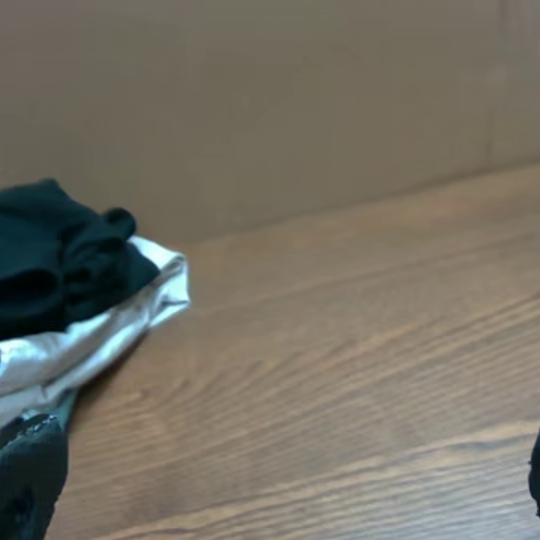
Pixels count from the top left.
How far would my fingertips travel in a straight line to get to the cloth at column 12, row 380? In millimeters, please.
286 mm

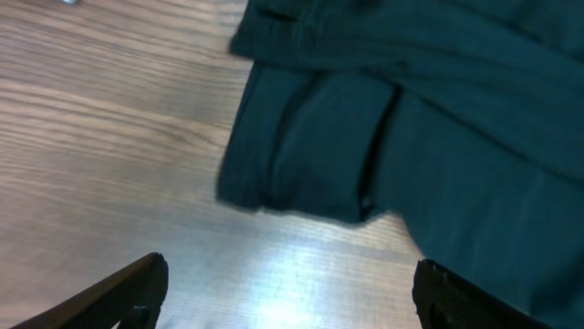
How far would my fingertips travel in a straight line to get to the cloth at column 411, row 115? In millimeters, please.
173 mm

